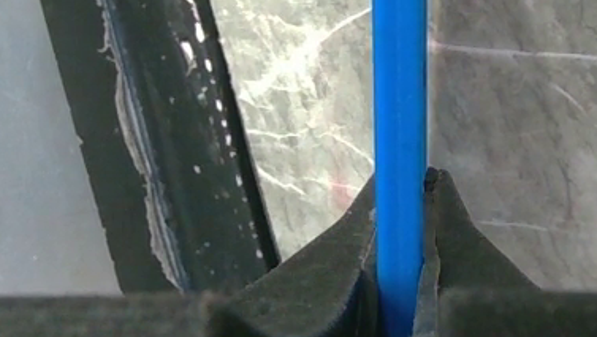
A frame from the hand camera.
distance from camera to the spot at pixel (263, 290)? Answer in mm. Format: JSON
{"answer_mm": 86}
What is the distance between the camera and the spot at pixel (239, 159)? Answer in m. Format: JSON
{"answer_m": 0.386}
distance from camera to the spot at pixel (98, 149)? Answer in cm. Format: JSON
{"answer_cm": 44.4}
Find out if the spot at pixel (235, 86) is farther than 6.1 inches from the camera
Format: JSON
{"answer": true}
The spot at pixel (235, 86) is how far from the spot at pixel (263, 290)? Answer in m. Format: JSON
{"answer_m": 0.298}
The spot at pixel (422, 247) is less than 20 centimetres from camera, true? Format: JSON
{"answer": true}
